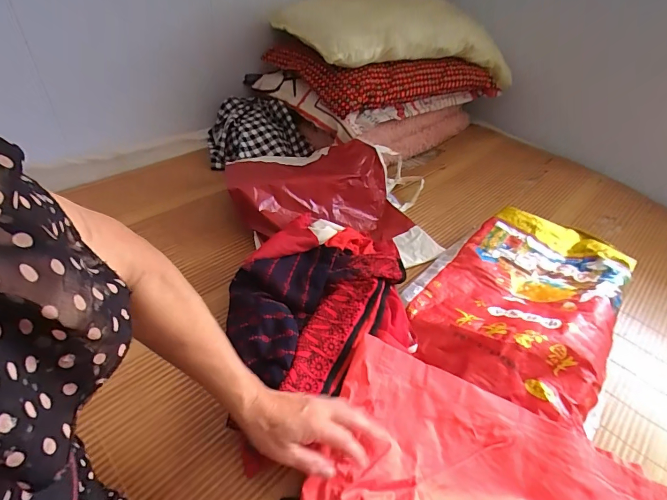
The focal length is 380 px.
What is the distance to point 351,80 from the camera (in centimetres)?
87.8

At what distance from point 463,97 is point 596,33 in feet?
1.569

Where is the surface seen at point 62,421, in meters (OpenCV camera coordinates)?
(-0.109, 0.069, 0.152)

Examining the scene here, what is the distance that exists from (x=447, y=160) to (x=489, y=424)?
2.619 ft

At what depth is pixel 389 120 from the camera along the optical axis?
3.142 feet

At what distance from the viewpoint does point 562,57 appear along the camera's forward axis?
3.872 feet

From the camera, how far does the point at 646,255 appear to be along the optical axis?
0.843 m

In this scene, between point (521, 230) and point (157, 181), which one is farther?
point (157, 181)

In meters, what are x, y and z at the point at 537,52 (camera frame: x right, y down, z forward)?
(0.610, -0.590, 1.126)

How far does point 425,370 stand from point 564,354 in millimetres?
198

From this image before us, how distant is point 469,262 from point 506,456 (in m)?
0.330

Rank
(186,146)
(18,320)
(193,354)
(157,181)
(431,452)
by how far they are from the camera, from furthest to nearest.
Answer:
1. (186,146)
2. (157,181)
3. (431,452)
4. (193,354)
5. (18,320)

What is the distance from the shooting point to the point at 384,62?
36.55 inches

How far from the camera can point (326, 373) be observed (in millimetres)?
483

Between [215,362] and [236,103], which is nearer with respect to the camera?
[215,362]

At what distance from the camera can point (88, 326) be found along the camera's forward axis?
149 mm

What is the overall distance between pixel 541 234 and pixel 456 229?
0.174 meters

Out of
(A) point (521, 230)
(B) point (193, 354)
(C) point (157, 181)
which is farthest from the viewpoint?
(C) point (157, 181)

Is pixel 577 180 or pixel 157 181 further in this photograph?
pixel 577 180

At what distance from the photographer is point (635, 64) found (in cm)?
127.1

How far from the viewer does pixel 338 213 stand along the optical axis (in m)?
0.777

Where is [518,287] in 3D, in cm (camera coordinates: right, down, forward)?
(32.6, 6.7, 66.7)

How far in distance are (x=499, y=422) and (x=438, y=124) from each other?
0.899 metres
